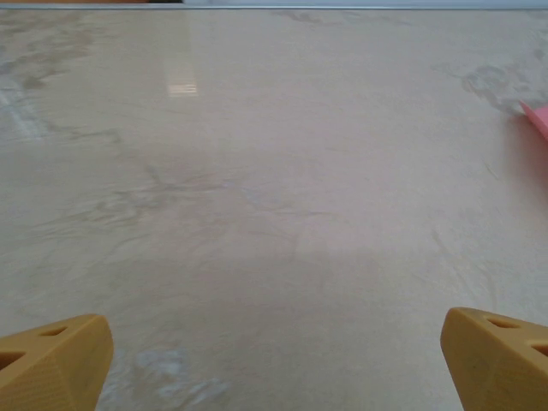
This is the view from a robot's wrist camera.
What distance separates the spot at pixel 360,334 from the camera? Report lengths in cm.
=> Around 15.8 cm
What's the z-distance of the paper plane seen at 538,121 from the camera? Report lengths in cm.
=> Around 24.1 cm
For this image, determine the depth of the spot at pixel 59,110. Report lengths in cm.
=> Around 24.8 cm
Depth-wise, which is further back, the spot at pixel 183,223 or the spot at pixel 20,105?
=> The spot at pixel 20,105
In this picture, how far from the camera is the spot at pixel 195,282? Report lengths in cm.
=> Around 17.1 cm
Next: the spot at pixel 496,64 or the spot at pixel 35,332, which is closer to the camera?
=> The spot at pixel 35,332
